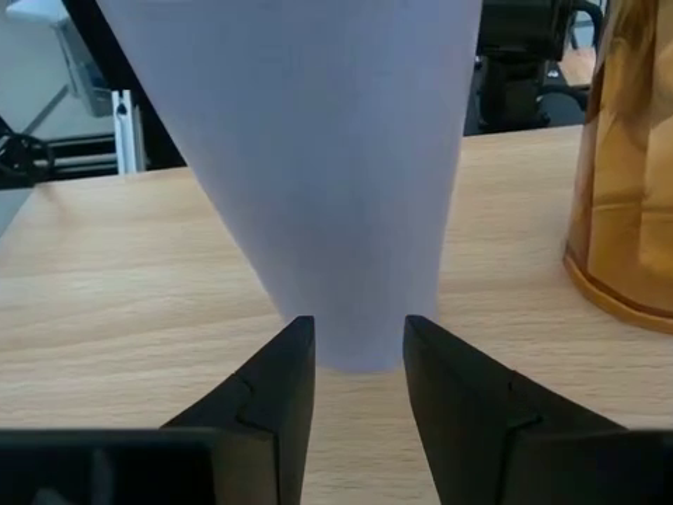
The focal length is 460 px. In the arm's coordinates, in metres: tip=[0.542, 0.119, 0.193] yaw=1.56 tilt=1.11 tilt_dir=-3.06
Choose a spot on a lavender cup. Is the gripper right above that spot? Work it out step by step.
Lavender cup: at (314, 156)
Spot straight below the gripper: (385, 424)
Offset right in the image ≈ -0.005 m
Offset up in the image ≈ 0.016 m
Image right, in the arm's axes = (cos(yaw), sin(yaw)) = (cos(1.56), sin(1.56)) = (0.011, 1.000)
Image up, in the arm's axes = (-sin(yaw), cos(yaw)) = (-1.000, 0.011)
Move = offset right × image right + offset up × image up = -0.005 × (0.011, 1.000) + 0.016 × (-1.000, 0.011) = (-0.016, -0.005) m
Target = tip + move = (0.542, 0.119) + (-0.016, -0.005) = (0.526, 0.114) m
Length of the move = √((-0.016)² + (-0.005)²) = 0.017 m
Lined up (within 0.02 m)? 0.017 < 0.02, so yes
